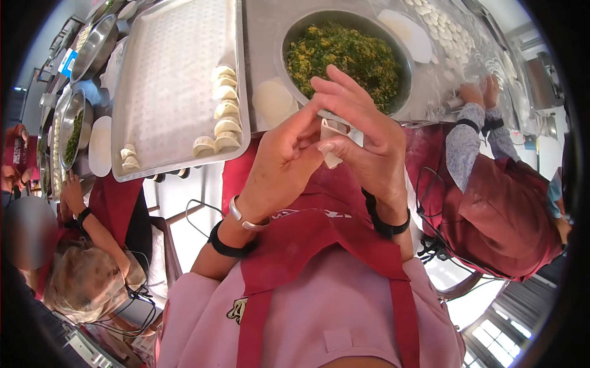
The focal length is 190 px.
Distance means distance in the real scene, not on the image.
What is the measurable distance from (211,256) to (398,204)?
0.840ft

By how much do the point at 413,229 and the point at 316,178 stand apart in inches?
16.35

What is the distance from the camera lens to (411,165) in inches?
19.41

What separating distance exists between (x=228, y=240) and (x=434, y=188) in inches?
20.45

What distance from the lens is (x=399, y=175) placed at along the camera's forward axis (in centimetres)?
17.6

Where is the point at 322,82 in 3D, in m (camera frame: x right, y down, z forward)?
(0.032, -0.091, 0.166)

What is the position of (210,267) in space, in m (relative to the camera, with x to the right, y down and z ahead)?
(-0.114, 0.132, 0.232)

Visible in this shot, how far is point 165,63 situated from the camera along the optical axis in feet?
1.177

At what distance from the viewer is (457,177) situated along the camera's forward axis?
265mm

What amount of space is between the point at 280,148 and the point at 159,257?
0.701 metres

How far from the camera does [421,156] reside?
466 mm

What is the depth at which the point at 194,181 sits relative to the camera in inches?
39.99

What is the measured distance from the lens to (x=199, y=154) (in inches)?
14.35

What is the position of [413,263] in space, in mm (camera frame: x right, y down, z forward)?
(205, 145, 241)

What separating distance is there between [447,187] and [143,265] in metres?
0.993

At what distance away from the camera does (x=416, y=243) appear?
51.2 centimetres

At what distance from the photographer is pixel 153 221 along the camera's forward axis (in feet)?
1.883
